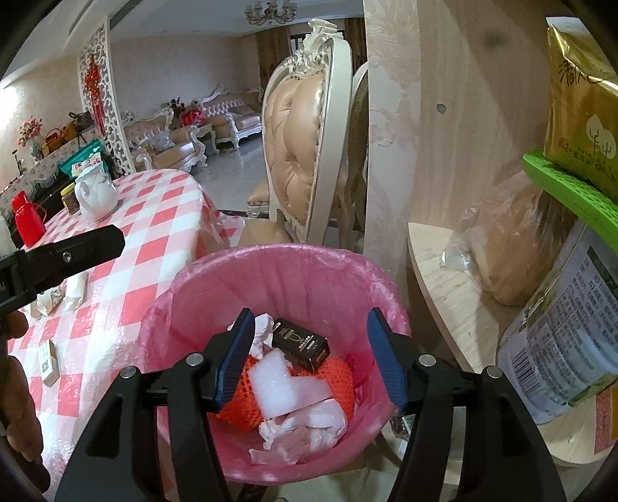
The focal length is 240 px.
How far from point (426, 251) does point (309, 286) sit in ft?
0.47

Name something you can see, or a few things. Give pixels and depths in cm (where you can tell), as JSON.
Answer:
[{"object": "can", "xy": [560, 348]}, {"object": "black box", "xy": [301, 344], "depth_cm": 29.5}, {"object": "pink bin", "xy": [270, 263], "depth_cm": 27.8}]

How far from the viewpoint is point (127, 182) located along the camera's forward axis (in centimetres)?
66.2

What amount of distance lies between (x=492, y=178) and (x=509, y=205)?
0.240ft

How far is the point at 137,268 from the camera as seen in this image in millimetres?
280

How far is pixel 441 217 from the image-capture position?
0.24 m

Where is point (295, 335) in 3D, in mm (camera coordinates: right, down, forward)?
(-22, 109, 308)

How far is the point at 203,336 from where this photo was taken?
0.26m

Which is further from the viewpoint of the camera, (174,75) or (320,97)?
(174,75)

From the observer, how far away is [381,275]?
0.697 feet

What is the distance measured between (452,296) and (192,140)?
3431 mm

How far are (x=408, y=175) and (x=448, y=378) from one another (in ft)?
0.79

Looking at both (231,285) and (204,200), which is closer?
(231,285)

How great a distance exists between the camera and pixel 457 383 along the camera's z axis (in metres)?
0.06

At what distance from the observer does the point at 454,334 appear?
150 millimetres

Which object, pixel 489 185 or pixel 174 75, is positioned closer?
pixel 489 185

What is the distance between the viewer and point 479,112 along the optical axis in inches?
6.03

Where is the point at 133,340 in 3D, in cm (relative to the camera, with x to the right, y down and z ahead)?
(-19.2, 9.2, 19.0)
